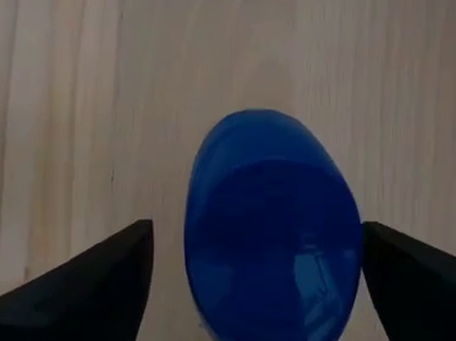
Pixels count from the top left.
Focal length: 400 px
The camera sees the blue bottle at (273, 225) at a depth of 8.2 cm.
